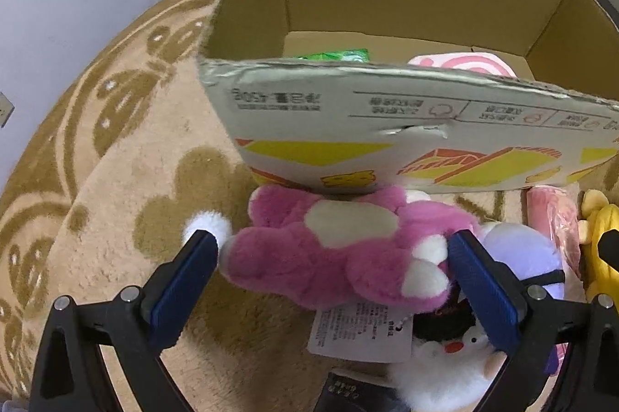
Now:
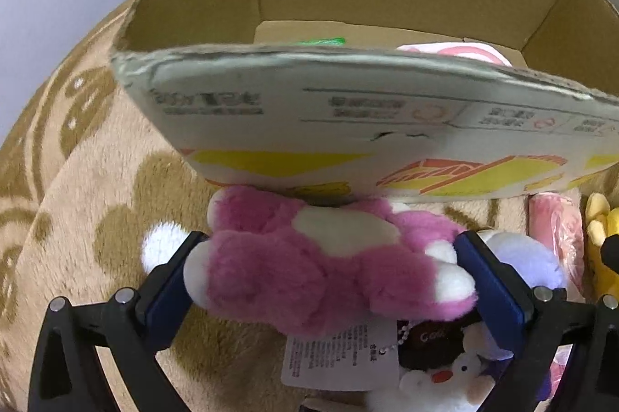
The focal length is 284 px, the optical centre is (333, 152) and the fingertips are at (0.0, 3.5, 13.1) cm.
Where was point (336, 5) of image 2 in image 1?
[356, 18]
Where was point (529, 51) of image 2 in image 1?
[532, 57]
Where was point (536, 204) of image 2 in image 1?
[533, 195]
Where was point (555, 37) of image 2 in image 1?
[555, 45]
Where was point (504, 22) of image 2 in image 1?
[509, 32]
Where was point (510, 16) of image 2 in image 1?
[515, 26]
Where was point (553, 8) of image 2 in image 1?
[553, 17]
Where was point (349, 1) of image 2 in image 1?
[367, 14]
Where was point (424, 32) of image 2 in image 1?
[436, 42]
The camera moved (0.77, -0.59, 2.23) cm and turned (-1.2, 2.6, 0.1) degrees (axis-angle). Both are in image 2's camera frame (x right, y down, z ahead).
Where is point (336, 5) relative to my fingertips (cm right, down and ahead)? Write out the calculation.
Match in image 1: (356, 18)
Lens distortion: too large to triangulate
Depth by eye ≈ 18.7 cm
Right of the camera ≈ 0.3 cm
Down from the camera ≈ -10.6 cm
Offset = (right, down, depth) - fingertips = (0.3, -10.6, 18.7) - (0.0, 3.5, 13.1) = (0.3, -14.1, 5.6) cm
If I closed now, would that point be between the fingertips? no
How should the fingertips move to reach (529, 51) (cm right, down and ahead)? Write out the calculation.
Match in image 1: (532, 57)
Lens distortion: too large to triangulate
Depth by eye ≈ 20.2 cm
Right of the camera ≈ 17.9 cm
Down from the camera ≈ -9.2 cm
Offset = (right, down, depth) - fingertips = (17.9, -9.2, 20.2) - (0.0, 3.5, 13.1) = (17.9, -12.7, 7.1) cm
If I closed now, would that point be between the fingertips? no
